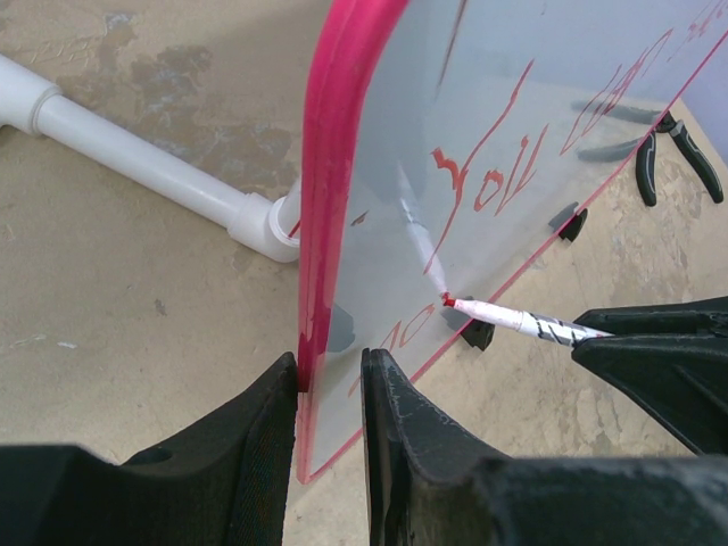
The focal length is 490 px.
Operator: I want to know how far the surface at (x=697, y=99) is from the surface at (x=589, y=332). No need to be exact. Reply in plain English.
Robot: Best guess: 58cm.
Operator: Between the surface at (x=645, y=374) and the surface at (x=275, y=505), which is nearer the lens? Reply in plain English.
Robot: The surface at (x=275, y=505), it seems.
Operator: Is the surface at (x=349, y=461) less than 40cm from the camera?
Robot: yes
Operator: How much greater is the camera distance to the surface at (x=697, y=99) than to the surface at (x=589, y=332)? No need to be exact. Reply in plain English.
Robot: It's 41cm deeper.
Operator: Is the surface at (x=291, y=428) nearer than 5cm to the camera or not?
Robot: no
Operator: Estimate how far from the lens the surface at (x=173, y=160) is. No need to be exact. Reply in plain English.
Robot: Somewhere near 30cm.
Operator: How long would a straight line from the surface at (x=275, y=505) to the surface at (x=645, y=374) be? No need to be exact. Reply in plain English.
Robot: That's roughly 16cm.
